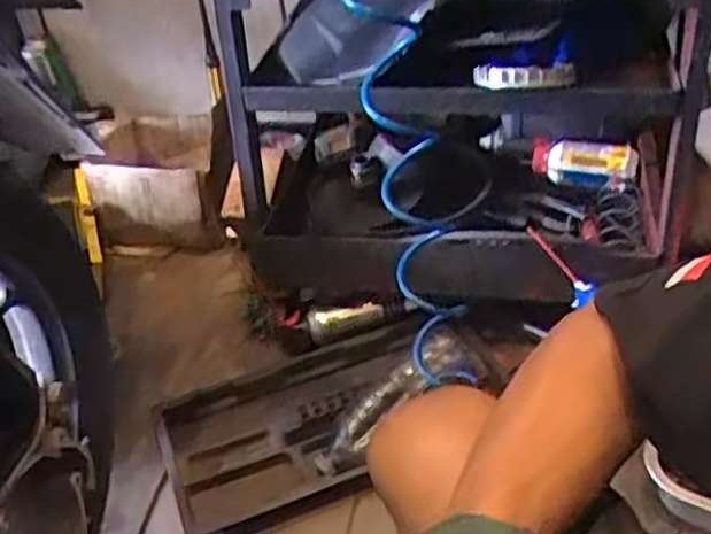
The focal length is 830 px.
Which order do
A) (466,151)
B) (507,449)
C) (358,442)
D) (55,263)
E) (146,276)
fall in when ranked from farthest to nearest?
(146,276), (466,151), (55,263), (358,442), (507,449)

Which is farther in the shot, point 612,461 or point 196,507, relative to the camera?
point 196,507

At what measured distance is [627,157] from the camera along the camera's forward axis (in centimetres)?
119.8

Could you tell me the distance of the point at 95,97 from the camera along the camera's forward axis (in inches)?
65.67

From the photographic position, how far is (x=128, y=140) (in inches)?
56.17

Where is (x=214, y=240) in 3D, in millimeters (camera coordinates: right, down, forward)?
(-238, -44, 1397)

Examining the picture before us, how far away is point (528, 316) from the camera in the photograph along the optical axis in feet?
3.684

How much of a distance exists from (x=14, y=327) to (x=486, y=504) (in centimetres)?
58.3

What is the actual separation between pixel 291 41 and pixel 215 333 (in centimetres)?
45.3

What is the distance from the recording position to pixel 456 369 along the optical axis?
1071mm

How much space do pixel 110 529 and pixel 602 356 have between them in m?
0.745

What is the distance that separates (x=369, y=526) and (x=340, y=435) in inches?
4.41

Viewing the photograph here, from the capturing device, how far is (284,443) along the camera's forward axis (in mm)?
1056

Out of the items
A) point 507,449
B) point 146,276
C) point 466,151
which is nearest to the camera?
point 507,449

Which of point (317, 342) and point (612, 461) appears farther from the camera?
point (317, 342)

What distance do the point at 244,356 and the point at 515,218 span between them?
1.488 feet

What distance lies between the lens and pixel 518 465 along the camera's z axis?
0.430 m

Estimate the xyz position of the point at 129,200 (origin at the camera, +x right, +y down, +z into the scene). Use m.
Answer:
(-0.379, -0.112, 1.390)

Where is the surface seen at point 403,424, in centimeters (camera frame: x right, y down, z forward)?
(3.0, 9.8, 51.7)

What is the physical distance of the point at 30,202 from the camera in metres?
1.049

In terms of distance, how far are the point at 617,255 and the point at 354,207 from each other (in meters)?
0.373

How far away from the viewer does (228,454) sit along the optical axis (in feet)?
3.434

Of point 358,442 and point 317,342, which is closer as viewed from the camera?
point 358,442
